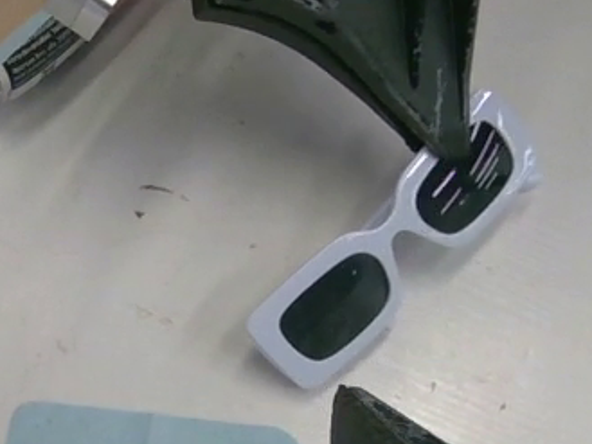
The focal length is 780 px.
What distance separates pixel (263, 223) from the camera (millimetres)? 387 millimetres, roughly.
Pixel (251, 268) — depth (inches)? Estimated at 14.8 inches.
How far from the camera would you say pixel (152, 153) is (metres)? Roughly 0.409 metres.
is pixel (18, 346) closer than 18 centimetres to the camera No
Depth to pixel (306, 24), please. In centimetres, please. I'd say 30.9 centimetres.
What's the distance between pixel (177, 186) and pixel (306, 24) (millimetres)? About 124 millimetres apart.
